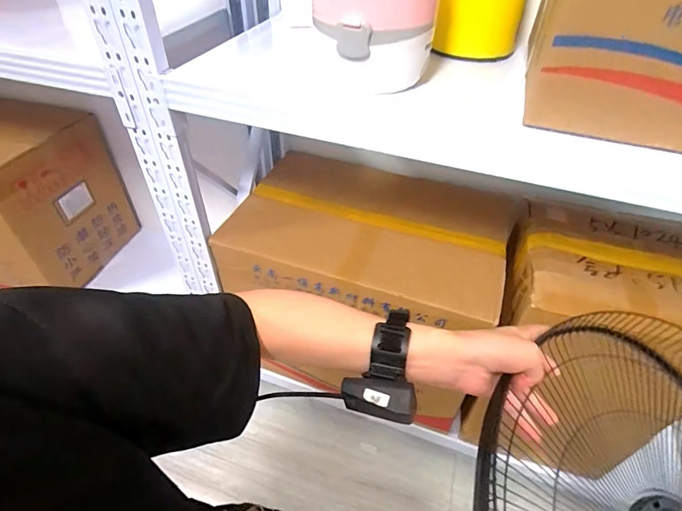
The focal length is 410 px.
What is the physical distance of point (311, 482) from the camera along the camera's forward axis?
1085 millimetres

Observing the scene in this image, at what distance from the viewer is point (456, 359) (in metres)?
0.387

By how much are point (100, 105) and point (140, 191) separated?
1.230 feet

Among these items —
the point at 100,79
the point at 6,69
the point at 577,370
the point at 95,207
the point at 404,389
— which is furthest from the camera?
the point at 95,207

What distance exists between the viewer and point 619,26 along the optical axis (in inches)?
16.29

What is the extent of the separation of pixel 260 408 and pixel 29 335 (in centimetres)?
102.9

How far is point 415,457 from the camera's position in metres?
1.103

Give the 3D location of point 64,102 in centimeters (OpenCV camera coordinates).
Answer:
(-88.1, -48.9, 129.7)

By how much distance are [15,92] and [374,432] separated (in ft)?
5.344

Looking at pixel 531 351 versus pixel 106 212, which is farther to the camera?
pixel 106 212

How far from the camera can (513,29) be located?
0.704 meters

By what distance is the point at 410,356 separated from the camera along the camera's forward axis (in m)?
0.395

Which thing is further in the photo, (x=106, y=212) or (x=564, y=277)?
(x=106, y=212)

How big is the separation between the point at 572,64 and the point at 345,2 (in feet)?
0.883

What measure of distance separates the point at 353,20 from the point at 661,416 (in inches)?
23.79

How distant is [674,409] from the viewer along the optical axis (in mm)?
501

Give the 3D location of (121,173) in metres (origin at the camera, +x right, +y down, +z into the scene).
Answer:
(-0.794, -0.297, 1.472)

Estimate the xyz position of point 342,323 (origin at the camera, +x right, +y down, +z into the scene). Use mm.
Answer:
(1, 69, 415)

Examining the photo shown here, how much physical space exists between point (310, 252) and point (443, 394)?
46.8 cm

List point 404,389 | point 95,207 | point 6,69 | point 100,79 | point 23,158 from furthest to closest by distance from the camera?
1. point 95,207
2. point 23,158
3. point 6,69
4. point 100,79
5. point 404,389

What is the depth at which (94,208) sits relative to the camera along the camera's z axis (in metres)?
1.341

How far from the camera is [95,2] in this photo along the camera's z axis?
0.573 metres

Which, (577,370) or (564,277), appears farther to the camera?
(564,277)
